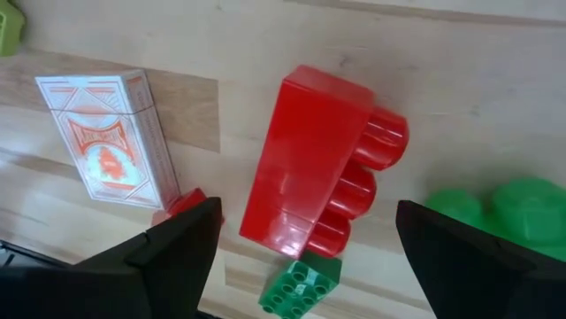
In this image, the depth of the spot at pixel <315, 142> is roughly 11.9 centimeters.
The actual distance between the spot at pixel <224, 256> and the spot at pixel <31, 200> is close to 20.5 centimeters.
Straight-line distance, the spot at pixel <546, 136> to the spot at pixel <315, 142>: 10.4 centimeters.
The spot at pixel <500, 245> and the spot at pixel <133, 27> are 18.8 centimeters apart.
